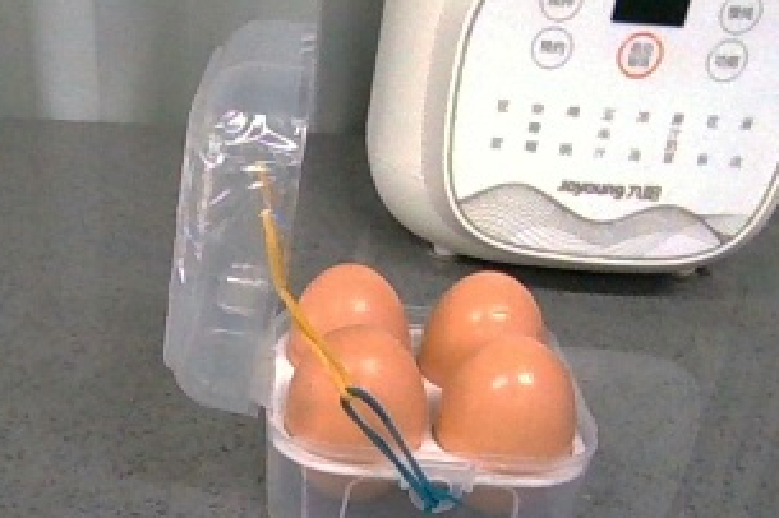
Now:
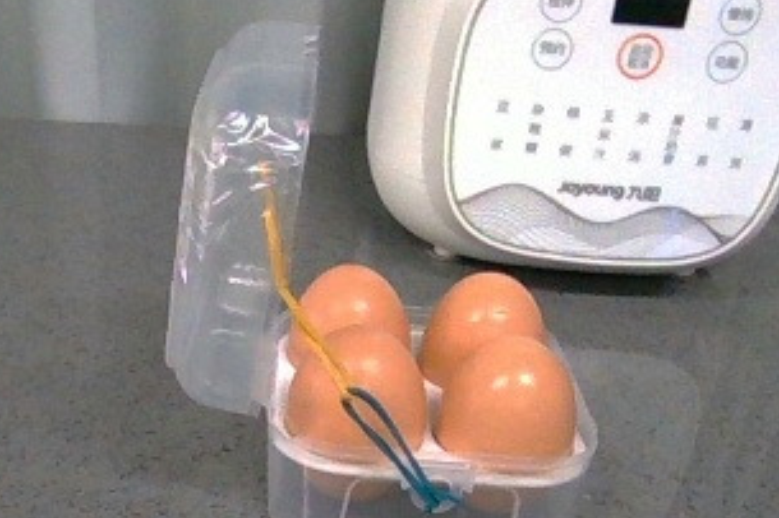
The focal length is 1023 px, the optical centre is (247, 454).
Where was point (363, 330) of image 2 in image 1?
moved
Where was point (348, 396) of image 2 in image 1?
moved
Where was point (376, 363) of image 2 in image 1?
moved
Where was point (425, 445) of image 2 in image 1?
moved
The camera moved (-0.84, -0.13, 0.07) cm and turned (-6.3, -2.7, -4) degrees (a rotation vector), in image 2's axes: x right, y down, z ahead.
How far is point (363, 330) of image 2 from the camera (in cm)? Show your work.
Same point in image 1: it moved, so can't triangulate
Estimated depth ≈ 30.8 cm
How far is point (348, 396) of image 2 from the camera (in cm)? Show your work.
Same point in image 1: it moved, so can't triangulate
Estimated depth ≈ 28.7 cm
